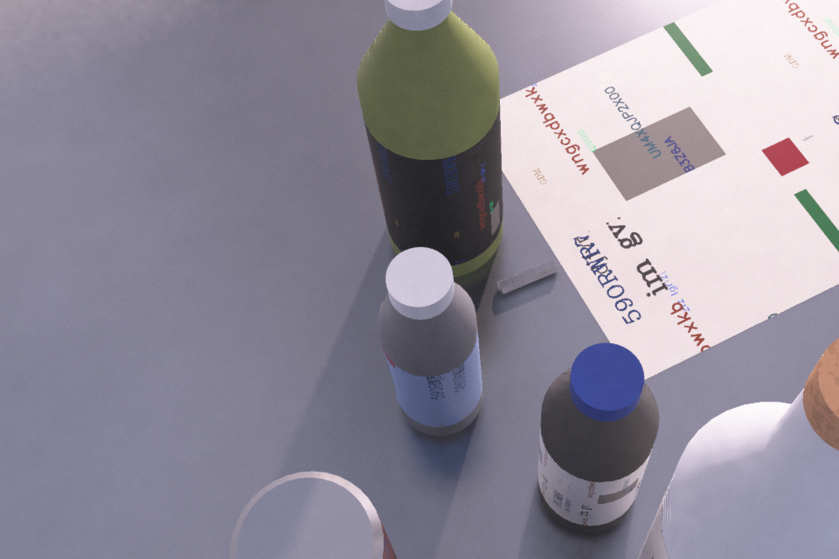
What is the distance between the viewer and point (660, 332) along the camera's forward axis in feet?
2.026

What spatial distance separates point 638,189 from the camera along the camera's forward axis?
2.170ft

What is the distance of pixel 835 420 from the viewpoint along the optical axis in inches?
11.03

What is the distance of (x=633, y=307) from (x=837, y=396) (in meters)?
0.346

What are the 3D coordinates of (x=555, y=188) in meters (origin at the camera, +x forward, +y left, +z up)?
(0.667, -0.084, 0.056)

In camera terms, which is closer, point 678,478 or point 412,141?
point 678,478

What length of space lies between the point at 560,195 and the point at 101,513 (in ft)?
1.066

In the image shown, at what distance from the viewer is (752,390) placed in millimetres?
597

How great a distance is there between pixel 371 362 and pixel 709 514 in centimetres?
28.8

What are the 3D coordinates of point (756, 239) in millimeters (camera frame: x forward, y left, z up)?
(639, -199, 23)

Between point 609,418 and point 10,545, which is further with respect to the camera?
point 10,545

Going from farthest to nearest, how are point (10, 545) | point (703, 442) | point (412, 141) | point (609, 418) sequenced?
point (10, 545), point (412, 141), point (609, 418), point (703, 442)

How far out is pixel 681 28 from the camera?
715mm

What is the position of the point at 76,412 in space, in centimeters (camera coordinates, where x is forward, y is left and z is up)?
(62.5, 19.8, -7.7)

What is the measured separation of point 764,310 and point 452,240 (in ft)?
0.602

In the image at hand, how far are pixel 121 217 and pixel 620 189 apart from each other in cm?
31.2

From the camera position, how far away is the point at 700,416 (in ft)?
1.946

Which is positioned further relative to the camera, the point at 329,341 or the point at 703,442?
the point at 329,341

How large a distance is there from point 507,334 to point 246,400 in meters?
0.154

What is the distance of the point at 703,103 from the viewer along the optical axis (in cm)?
68.6

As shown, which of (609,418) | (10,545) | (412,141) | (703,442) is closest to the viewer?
(703,442)

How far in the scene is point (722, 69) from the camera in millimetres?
697

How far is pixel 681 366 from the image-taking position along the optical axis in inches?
23.91
